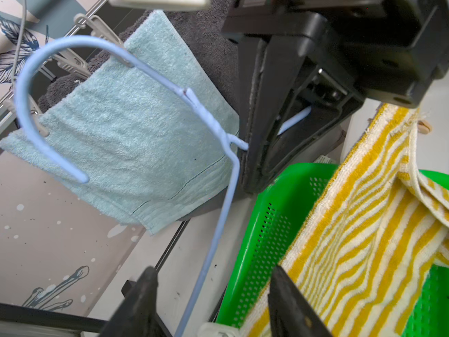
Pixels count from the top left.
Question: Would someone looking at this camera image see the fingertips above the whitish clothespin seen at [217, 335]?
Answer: yes

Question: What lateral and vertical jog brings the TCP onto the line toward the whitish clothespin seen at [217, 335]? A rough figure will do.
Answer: 0.00 meters to the right, then 0.11 meters down

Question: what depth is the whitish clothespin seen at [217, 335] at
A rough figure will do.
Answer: 0.17 meters

